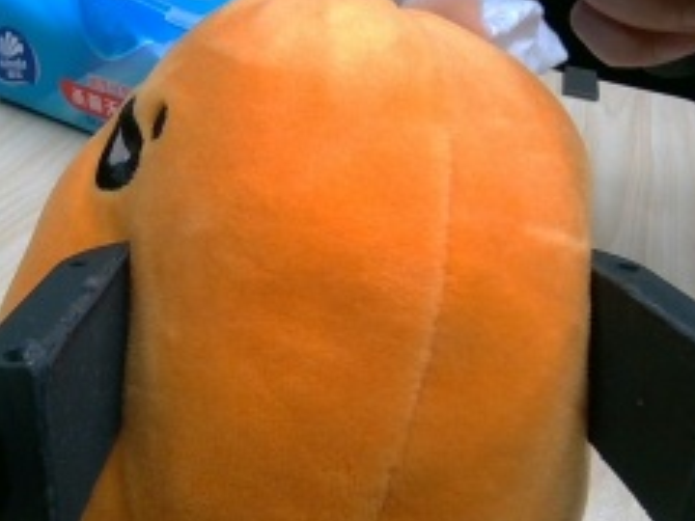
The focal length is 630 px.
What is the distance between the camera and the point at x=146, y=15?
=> approx. 25.9 cm
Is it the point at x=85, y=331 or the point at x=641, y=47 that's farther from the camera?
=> the point at x=641, y=47
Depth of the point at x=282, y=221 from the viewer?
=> approx. 7.1 cm
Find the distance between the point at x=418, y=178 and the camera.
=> approx. 7.5 cm
